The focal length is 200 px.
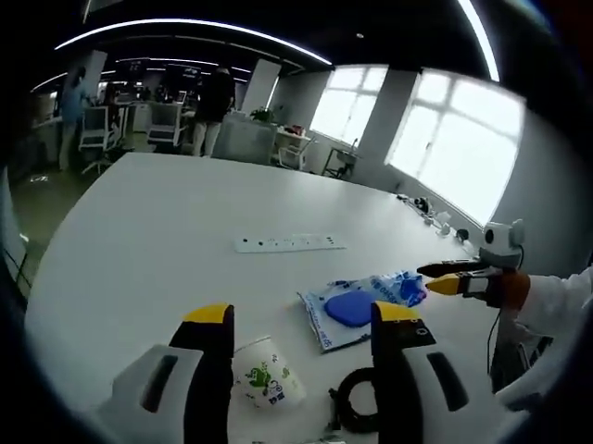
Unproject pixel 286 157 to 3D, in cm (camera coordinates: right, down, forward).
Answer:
(-22.9, -90.5, 273.2)

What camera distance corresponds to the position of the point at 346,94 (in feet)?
11.01

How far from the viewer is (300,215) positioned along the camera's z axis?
59.6 cm

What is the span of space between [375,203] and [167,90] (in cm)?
318.3

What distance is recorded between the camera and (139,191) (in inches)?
15.47

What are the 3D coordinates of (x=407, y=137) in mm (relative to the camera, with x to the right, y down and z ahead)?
(1509, -1194, 2347)

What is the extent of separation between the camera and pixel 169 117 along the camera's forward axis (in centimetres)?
178.6

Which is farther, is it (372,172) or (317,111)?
(317,111)

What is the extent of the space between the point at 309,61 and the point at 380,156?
133.61 inches

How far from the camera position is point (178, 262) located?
283 millimetres

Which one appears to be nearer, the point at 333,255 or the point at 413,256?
the point at 333,255

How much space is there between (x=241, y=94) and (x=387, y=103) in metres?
4.18

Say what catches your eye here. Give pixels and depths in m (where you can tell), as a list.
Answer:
- black cable coil [357, 407]
- white power strip [291, 243]: 0.451 m
- white table [157, 231]: 0.317 m
- paper cup [269, 384]: 0.135 m
- blue printed packet [400, 286]: 0.376 m

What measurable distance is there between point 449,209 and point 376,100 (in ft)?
7.06

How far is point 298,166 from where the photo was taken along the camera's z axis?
267.6 cm

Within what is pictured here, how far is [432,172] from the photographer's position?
2.06 meters

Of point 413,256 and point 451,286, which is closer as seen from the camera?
point 451,286

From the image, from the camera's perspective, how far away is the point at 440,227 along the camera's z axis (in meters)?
1.21
